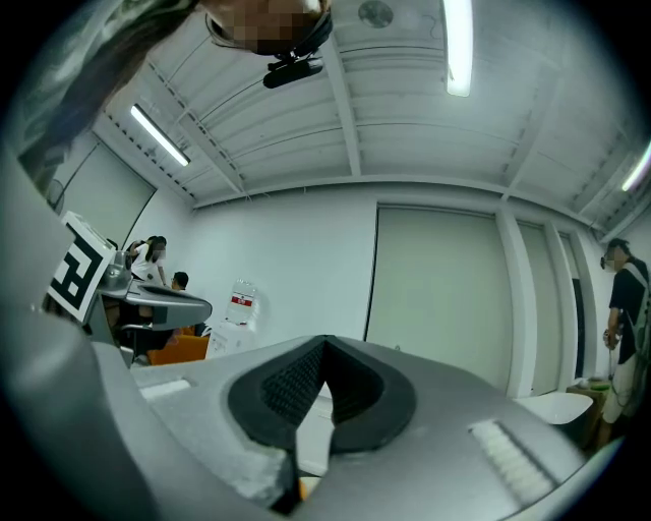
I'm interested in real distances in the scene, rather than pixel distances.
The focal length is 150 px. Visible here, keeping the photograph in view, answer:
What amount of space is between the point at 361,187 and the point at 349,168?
26.9 centimetres

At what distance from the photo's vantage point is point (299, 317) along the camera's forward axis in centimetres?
130.2

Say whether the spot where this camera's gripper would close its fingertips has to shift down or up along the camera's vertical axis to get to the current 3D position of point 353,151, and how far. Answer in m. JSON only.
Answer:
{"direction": "up", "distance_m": 1.134}

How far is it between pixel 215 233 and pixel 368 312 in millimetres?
2471

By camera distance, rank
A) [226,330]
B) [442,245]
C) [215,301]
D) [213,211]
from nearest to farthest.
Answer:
[226,330] < [442,245] < [215,301] < [213,211]

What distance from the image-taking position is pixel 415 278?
1.323 m

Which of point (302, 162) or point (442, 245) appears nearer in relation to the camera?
point (442, 245)

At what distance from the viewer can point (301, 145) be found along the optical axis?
1.466 metres

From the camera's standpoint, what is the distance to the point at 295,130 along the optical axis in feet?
4.324

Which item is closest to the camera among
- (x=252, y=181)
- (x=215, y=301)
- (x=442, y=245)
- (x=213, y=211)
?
(x=442, y=245)

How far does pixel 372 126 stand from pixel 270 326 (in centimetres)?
213.2

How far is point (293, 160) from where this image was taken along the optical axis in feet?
5.449

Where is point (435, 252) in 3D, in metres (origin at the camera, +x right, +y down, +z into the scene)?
(1.104, -0.087, 1.358)

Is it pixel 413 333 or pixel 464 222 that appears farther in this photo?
pixel 464 222

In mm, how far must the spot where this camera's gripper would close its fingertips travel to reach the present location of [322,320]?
1225

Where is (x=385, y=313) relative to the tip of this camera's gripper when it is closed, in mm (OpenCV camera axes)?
(527, 412, 1169)

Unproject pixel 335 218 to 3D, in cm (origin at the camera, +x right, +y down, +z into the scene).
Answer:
(9.6, -46.7, 162.4)

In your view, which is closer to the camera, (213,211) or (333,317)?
(333,317)

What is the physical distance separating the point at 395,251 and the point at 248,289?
1471mm

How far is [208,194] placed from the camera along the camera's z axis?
242.0 cm

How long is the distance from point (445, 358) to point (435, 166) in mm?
1923

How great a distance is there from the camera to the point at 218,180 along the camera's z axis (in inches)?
80.81

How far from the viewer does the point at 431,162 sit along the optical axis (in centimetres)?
130.1

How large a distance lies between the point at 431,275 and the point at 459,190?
1.099 metres

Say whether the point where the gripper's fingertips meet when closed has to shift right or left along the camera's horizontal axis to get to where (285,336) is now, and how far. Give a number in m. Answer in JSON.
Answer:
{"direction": "left", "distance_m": 0.357}

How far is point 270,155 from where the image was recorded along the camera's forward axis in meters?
1.625

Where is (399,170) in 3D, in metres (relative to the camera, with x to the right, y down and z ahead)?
(0.798, -0.997, 1.448)
